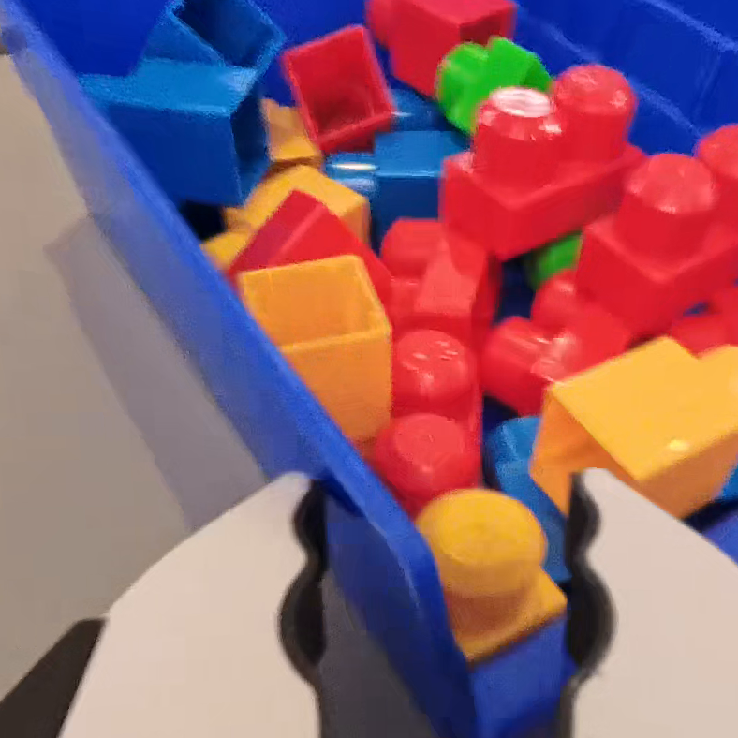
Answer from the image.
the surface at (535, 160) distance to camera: 24.1 cm
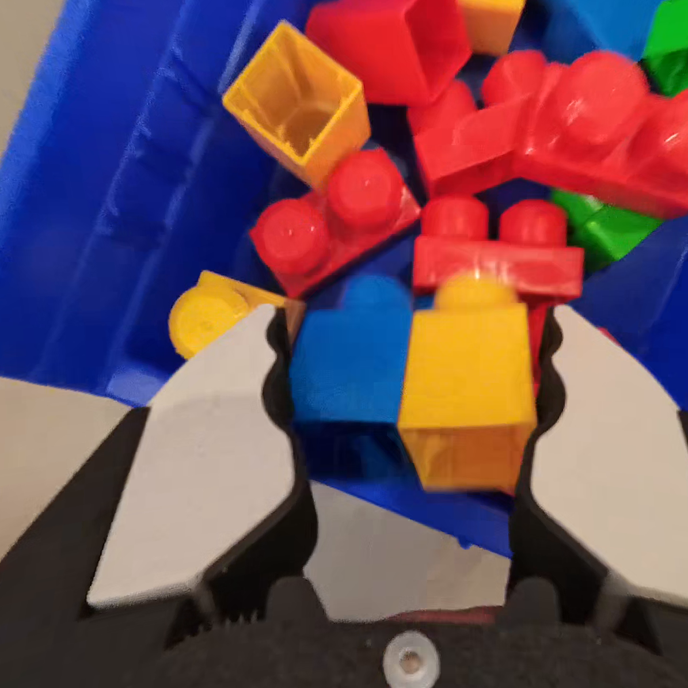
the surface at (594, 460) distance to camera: 7.2 cm
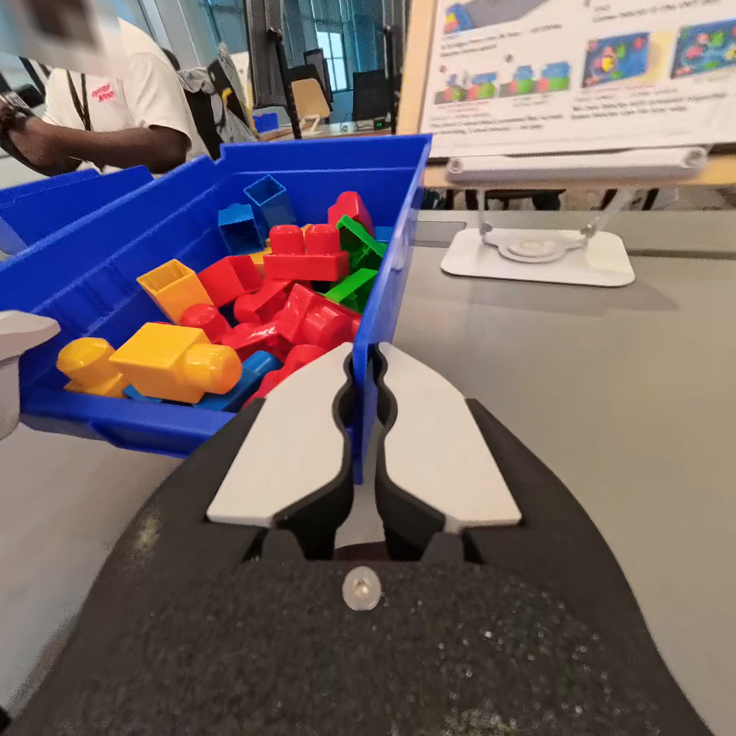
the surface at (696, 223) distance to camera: 46.4 cm
